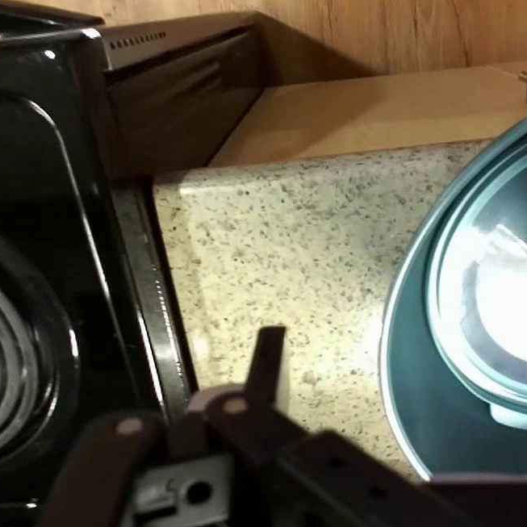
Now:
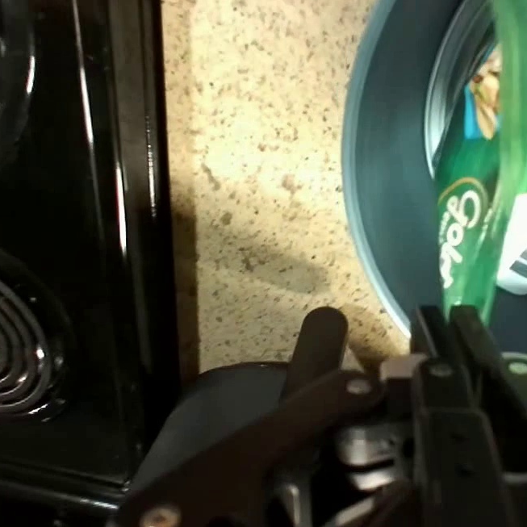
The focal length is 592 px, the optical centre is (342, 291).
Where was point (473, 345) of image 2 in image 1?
on the gripper
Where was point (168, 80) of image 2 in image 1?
[186, 324]
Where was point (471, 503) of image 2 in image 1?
on the gripper
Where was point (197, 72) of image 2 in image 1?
[211, 313]
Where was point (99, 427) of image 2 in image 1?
out of view
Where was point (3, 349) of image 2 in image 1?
out of view
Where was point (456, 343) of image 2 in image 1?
on the gripper
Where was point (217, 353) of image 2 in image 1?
out of view
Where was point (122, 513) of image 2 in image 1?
on the gripper
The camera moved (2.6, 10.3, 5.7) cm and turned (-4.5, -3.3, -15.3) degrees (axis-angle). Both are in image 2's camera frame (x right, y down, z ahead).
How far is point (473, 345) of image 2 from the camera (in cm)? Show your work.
In image 1: it moves with the camera, so can't triangulate
Depth by eye ≈ 14.7 cm
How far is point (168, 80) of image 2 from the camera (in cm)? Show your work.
In image 1: (186, 324)
Lens distortion: small
Without the rotation = (186, 324) rotated by (4.5, 3.3, 15.3) degrees = (224, 241)
Shift in y = 241 - 80 = 161 px
Pixels from centre = 241 - 291 = -50 px
Depth = (focal length · move down - pixels from centre · move ahead) / shift = (592 · 10.3 - (-50) · 5.7) / 161 = (6097.6 - (-285)) / 161 = 6382.6 / 161 = 39.6 cm
